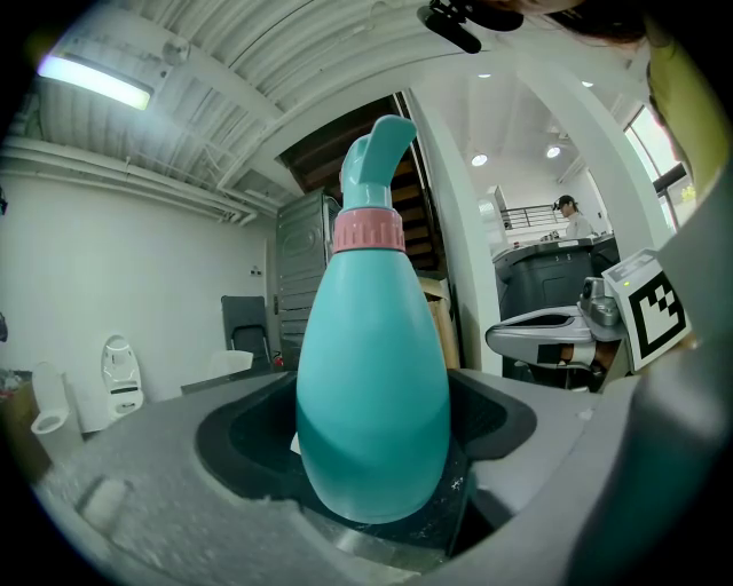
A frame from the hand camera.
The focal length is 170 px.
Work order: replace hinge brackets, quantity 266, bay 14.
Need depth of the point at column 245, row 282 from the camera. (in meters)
about 2.22 meters
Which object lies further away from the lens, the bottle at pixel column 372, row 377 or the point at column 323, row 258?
the point at column 323, row 258
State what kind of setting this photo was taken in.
Indoors, in a white-walled workspace
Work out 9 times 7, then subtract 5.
58
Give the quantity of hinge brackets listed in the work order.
266
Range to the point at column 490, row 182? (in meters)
about 5.53 meters
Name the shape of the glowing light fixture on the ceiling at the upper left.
A long, narrow rectangle
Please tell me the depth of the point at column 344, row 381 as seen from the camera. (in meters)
about 0.06 meters
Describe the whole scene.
A teal bottle with a pink collar stands upright in the foreground on a dark, grey-rimmed surface. Behind it is a white-walled room with an exposed ceiling, pale items along the left wall, and a black-and-white square marker on the right. A person in a dark cap is in the background.
